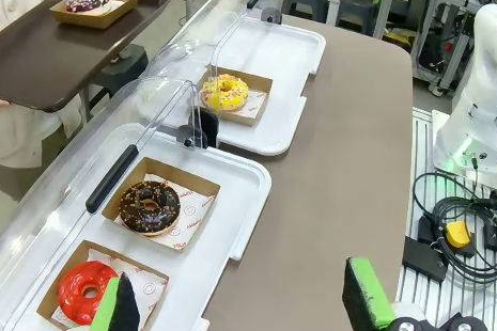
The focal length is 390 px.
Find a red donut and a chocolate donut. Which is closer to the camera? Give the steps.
Red donut: at (90, 274), depth ≈ 49.5 cm
Chocolate donut: at (149, 205), depth ≈ 58.1 cm
Comparison: 49.5 < 58.1
Closer to the camera: red donut
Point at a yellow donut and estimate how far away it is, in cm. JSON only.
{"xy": [224, 92], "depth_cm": 75.3}
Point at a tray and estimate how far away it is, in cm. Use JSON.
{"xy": [40, 61], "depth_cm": 54.6}
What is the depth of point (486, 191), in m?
0.797
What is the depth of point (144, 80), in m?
0.544
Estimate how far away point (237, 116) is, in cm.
72.3
